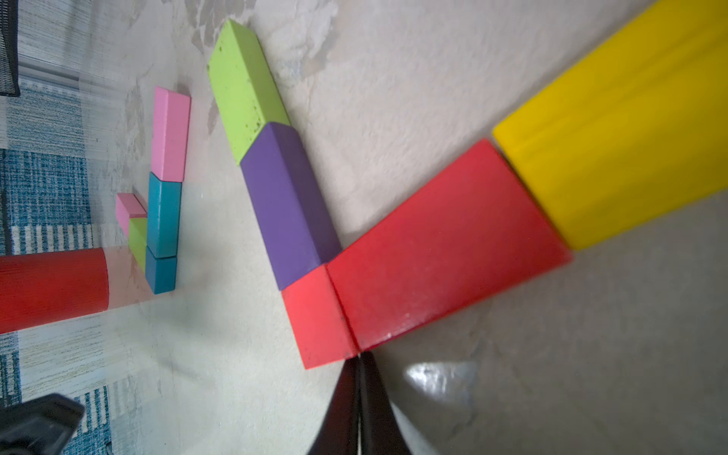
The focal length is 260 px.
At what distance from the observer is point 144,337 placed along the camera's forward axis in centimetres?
30.2

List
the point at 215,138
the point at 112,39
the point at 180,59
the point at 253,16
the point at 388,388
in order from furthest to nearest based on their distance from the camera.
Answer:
1. the point at 112,39
2. the point at 180,59
3. the point at 215,138
4. the point at 253,16
5. the point at 388,388

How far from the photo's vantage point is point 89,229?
0.557m

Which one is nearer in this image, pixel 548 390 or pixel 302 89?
pixel 548 390

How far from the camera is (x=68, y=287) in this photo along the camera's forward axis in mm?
397

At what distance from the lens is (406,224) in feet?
0.231

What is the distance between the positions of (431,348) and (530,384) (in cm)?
2.7

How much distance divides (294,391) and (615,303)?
0.132 metres

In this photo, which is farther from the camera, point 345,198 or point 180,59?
point 180,59

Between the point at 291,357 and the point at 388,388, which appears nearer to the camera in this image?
the point at 388,388

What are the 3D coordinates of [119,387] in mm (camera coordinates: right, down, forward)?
(-386, 243, 410)

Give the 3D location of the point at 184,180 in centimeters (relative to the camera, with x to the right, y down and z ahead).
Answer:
(-13.8, -3.3, 20.2)

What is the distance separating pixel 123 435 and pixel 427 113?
61.7 cm

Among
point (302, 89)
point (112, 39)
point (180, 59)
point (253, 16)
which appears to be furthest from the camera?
point (112, 39)

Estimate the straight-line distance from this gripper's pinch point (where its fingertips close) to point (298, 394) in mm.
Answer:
53

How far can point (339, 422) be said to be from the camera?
0.210 feet

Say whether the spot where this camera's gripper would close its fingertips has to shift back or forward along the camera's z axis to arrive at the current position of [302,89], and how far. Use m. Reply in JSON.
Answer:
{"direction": "forward", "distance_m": 0.019}

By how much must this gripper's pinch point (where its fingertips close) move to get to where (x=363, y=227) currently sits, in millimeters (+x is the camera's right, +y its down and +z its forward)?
(1, -50, 2)

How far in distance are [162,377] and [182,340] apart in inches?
3.24

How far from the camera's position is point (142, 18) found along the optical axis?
0.249 meters

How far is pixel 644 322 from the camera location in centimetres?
5.4

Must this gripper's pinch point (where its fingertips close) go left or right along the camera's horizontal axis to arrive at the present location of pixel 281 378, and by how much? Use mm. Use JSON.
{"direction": "left", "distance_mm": 42}

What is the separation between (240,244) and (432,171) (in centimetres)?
12.3

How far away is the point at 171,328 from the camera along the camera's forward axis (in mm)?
238

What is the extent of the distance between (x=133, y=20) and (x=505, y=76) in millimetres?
379

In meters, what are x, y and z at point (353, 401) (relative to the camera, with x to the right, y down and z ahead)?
(-0.002, 0.046, 0.072)

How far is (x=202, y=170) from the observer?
0.596ft
